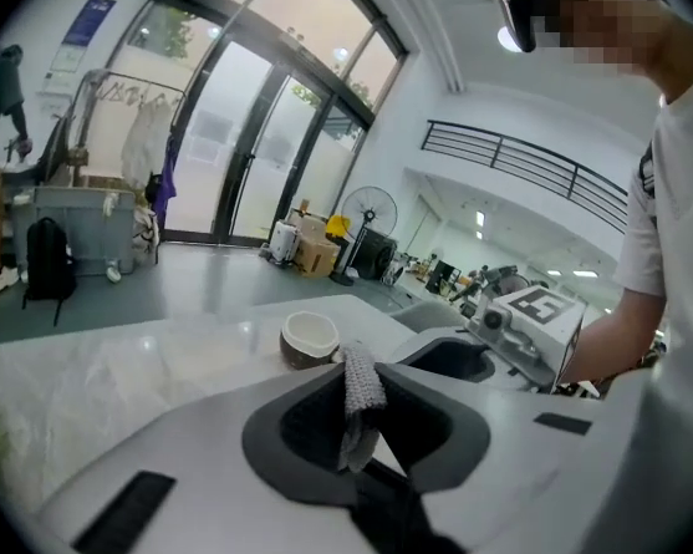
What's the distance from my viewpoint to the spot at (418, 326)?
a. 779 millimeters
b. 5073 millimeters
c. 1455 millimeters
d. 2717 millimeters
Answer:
a
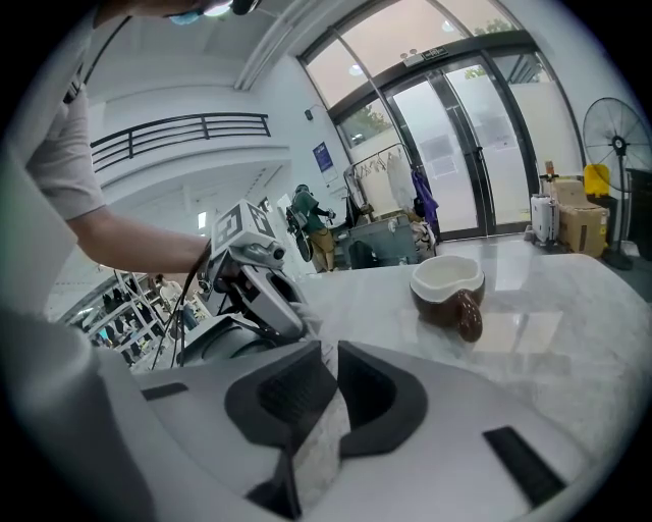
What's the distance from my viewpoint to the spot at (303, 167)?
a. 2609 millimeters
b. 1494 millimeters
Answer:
a
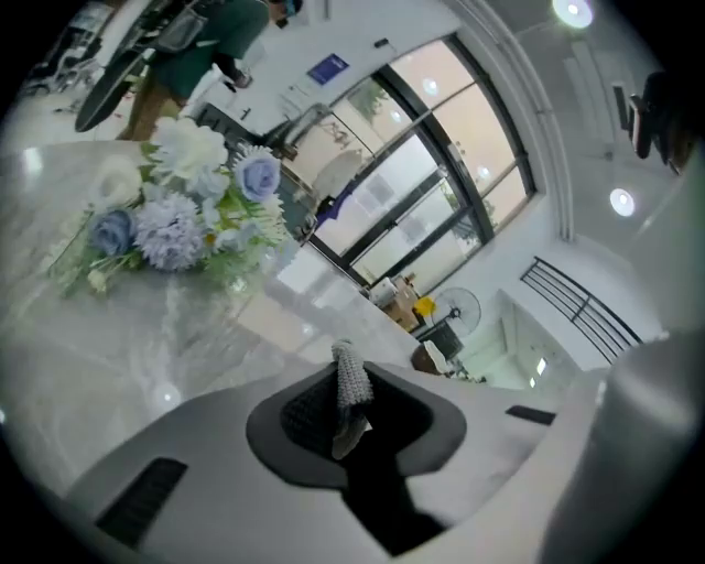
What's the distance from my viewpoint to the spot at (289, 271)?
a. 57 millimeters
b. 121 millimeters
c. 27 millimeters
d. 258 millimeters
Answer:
d
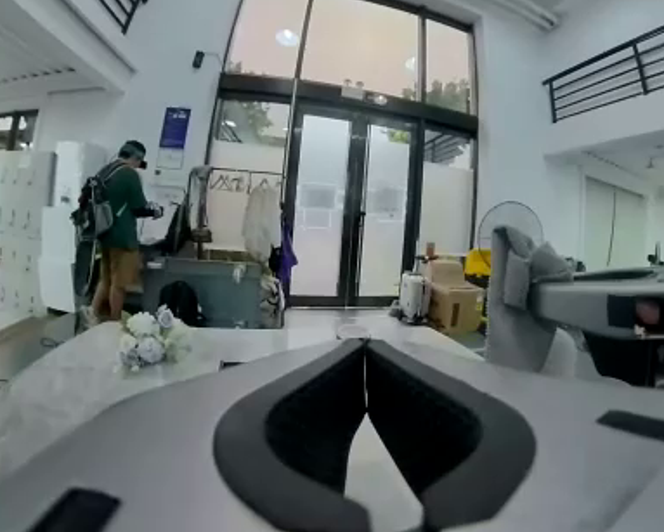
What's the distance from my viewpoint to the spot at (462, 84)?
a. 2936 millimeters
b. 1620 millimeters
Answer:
a
